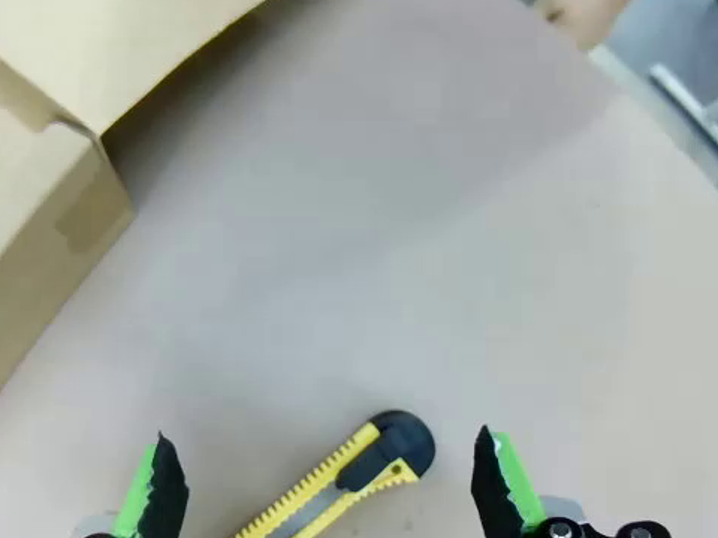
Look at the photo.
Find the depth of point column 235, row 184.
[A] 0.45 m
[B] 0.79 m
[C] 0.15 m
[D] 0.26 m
D
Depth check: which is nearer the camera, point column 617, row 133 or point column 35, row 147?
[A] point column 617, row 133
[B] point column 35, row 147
B
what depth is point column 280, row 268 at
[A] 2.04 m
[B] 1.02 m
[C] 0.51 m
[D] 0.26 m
D
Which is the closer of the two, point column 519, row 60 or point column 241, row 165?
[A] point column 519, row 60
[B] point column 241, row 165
B
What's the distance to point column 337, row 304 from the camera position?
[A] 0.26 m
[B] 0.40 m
A
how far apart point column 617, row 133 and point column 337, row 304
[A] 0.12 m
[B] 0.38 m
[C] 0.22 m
C
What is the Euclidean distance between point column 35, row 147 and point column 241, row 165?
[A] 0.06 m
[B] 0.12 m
B
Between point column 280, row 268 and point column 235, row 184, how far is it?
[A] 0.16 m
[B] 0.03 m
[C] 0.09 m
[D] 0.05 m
D
